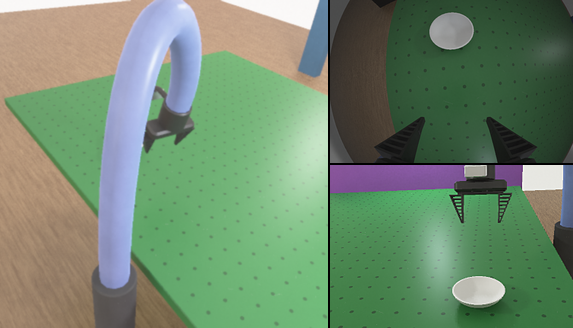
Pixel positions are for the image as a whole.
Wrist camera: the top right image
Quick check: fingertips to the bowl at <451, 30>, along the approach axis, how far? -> 15 centimeters
